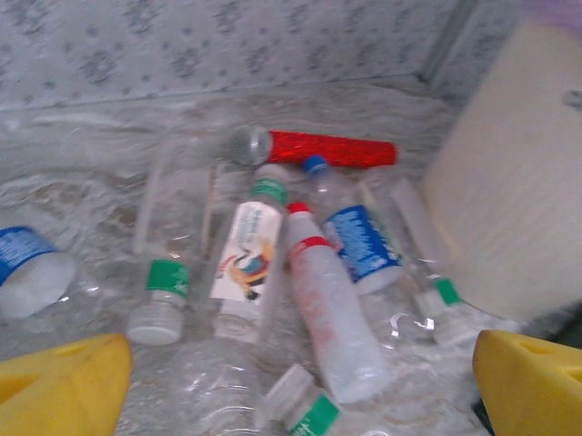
estimated depth of the blue-labelled bottle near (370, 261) - 33.8 centimeters
fingertip-to-blue-labelled bottle lateral offset - 6.7 centimeters to the right
